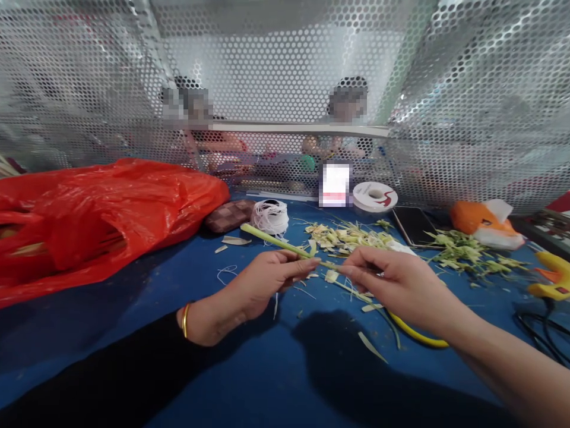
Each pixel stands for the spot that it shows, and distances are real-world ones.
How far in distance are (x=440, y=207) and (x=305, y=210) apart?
0.394 meters

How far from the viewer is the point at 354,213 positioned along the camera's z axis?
0.506m

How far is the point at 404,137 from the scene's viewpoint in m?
0.407

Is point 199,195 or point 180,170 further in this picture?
point 180,170

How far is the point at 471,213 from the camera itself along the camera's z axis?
1.392ft

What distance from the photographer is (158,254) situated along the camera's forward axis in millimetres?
368

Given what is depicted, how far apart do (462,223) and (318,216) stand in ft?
1.072

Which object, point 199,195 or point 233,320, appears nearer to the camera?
point 233,320

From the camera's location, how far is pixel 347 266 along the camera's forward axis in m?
0.209

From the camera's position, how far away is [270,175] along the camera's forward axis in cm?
61.7

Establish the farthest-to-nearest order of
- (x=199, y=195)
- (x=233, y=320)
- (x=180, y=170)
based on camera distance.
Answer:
(x=180, y=170)
(x=199, y=195)
(x=233, y=320)

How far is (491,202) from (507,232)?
0.093 m

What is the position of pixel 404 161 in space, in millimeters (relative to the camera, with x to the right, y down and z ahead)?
(294, -172, 452)

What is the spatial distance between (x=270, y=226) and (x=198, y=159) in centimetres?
34.8

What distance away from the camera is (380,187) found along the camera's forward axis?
0.490m

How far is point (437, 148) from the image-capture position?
415 mm

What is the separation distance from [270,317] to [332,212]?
354mm

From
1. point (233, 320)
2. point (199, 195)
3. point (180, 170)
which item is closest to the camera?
point (233, 320)

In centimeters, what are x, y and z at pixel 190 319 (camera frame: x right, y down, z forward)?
(-9.0, 13.3, 17.5)

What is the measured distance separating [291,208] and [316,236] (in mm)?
157

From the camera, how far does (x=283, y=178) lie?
1.994 ft

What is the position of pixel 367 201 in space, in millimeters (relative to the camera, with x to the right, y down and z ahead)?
(210, -40, 469)
